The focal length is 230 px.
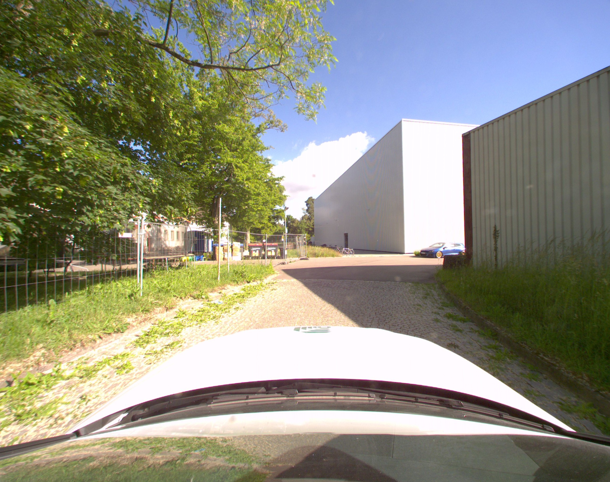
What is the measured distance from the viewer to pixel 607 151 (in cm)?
533

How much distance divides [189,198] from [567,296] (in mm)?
8071

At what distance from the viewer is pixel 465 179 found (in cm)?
924

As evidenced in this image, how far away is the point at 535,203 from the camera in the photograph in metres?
6.82

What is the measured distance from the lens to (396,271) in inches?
427

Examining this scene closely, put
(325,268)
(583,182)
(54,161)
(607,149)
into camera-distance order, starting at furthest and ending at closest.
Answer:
1. (325,268)
2. (583,182)
3. (607,149)
4. (54,161)

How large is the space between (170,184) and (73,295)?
11.6 ft

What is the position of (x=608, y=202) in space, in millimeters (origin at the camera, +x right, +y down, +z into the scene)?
(7026, -858, 5364)

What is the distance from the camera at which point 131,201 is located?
183 inches

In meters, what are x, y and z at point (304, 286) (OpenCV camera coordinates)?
(-0.16, 1.53, 7.58)

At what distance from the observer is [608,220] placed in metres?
5.36

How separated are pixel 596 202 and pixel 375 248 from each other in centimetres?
2586

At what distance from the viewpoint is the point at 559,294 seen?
3404mm

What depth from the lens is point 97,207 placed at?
377cm

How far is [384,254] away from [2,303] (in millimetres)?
24500

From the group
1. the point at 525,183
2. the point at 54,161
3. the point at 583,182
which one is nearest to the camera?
the point at 54,161

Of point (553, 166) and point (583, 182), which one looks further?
point (553, 166)

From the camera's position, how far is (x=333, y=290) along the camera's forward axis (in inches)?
276

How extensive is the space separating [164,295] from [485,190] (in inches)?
423

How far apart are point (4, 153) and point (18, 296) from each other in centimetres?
503

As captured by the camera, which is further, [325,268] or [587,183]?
[325,268]

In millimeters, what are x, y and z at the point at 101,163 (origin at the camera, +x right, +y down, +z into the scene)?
(-2594, -944, 2853)

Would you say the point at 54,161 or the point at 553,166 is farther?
the point at 553,166
